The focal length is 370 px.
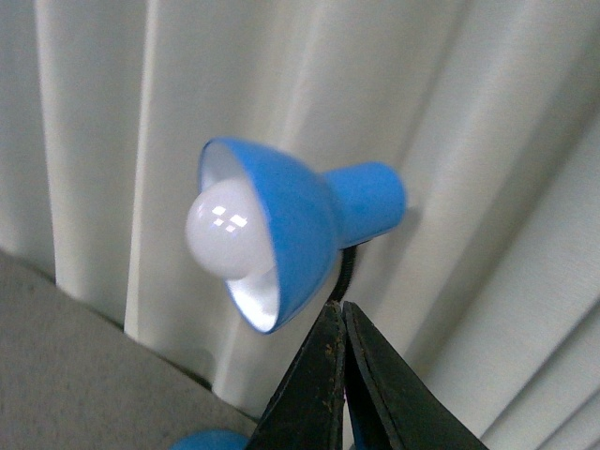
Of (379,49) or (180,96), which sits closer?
(379,49)

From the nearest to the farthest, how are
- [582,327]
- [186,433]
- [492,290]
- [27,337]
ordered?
[582,327], [492,290], [186,433], [27,337]

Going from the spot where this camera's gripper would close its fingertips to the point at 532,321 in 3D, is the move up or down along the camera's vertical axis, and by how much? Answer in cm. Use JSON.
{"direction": "down", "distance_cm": 4.6}

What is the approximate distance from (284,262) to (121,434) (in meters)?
0.377

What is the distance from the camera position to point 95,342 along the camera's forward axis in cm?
51.0

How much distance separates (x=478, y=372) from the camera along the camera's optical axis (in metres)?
0.315

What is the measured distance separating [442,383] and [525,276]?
0.135m

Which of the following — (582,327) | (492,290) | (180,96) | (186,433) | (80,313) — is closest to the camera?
(582,327)

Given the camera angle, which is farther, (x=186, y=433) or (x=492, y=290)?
(x=186, y=433)

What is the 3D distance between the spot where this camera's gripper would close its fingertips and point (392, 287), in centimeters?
23.4

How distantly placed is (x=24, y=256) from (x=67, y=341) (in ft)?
0.619

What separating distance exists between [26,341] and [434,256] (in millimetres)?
514

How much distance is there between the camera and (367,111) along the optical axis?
295 mm

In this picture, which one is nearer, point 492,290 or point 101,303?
point 492,290

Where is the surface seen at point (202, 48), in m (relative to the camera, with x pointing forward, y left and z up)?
(0.316, 0.084, 0.154)

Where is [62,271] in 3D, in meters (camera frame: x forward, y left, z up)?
(0.543, 0.350, -0.061)

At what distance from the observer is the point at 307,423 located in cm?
6.1

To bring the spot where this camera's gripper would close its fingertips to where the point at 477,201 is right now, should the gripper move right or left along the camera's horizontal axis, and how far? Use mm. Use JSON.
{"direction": "right", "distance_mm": 126}

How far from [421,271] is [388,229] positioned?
0.248 ft

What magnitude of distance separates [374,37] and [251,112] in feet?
0.415

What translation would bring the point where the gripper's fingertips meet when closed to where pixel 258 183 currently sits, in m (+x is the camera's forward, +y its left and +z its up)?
(0.070, 0.027, 0.044)

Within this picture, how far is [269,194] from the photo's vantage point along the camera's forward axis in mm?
172

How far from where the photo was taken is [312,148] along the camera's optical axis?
0.309 metres

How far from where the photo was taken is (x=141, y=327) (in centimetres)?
51.4

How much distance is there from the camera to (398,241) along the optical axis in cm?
30.9

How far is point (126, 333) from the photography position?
0.539m

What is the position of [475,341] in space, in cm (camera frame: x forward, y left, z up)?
(31.5, -14.9, -9.5)
